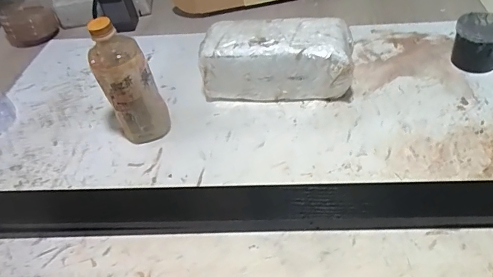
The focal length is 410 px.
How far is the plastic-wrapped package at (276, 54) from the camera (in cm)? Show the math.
Edges: (198, 63), (352, 57)
Physical size ≈ 25.8 cm
Size in the image = sqrt((352 - 198)^2 + (63 - 57)^2) = 154 px
Depth = focal length * physical size / size in the image = 410 * 25.8 / 154 = 68.7 cm
